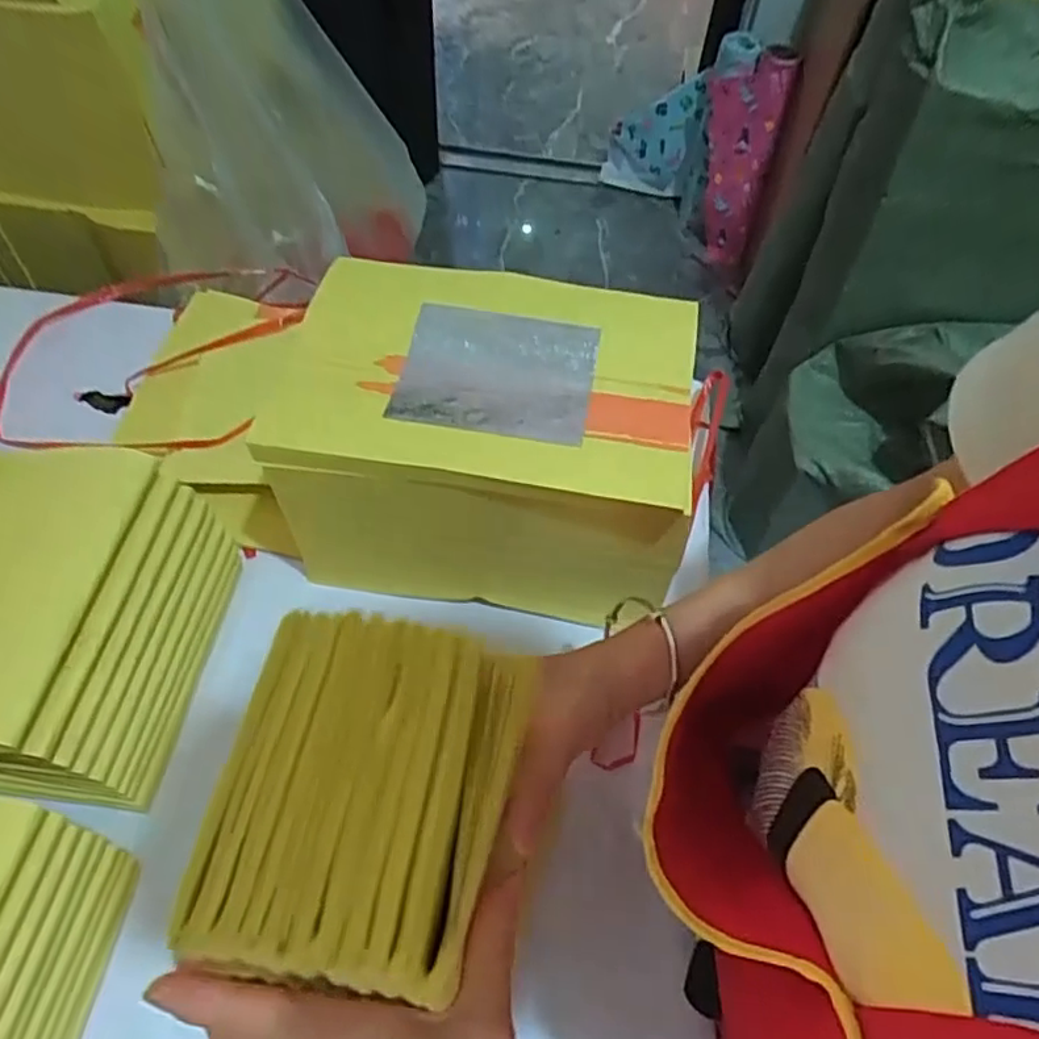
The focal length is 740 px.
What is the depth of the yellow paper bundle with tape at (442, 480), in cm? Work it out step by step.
Edge pixels: (246, 440), (690, 440)
Physical span ≈ 27.5 cm
Span in the image = 690 - 246 = 444 px
Distance = focal length * physical span / span in the image = 740 * 27.5 / 444 = 45.8 cm
